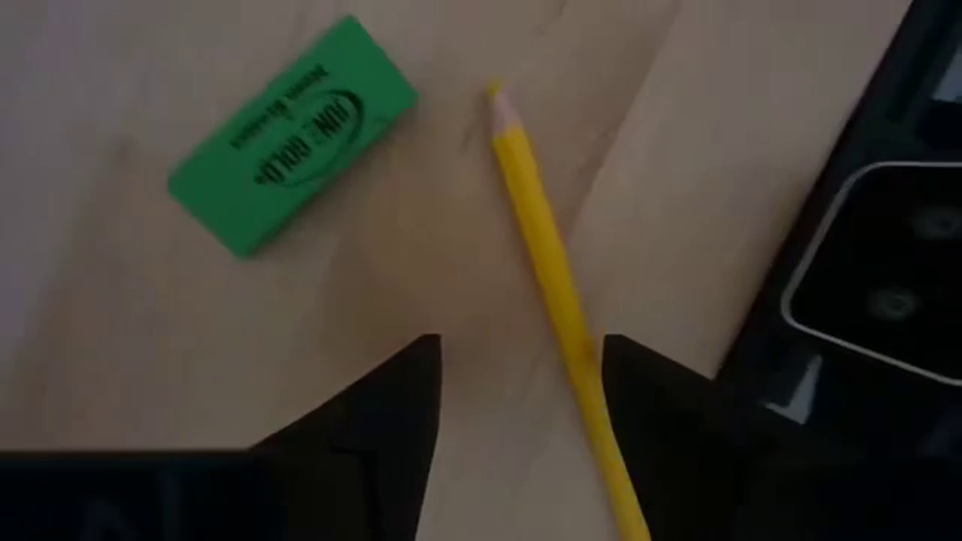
### I need the width of the green eraser.
2.1 centimeters.

### Could you tell me how long the green eraser is in the real world?
4.9 centimeters.

### distance from camera to the green eraser?
9.6 centimeters.

### I'd like to know the distance between the long yellow pencil seen at (x=513, y=148) and the green eraser seen at (x=275, y=155).
4.9 centimeters.

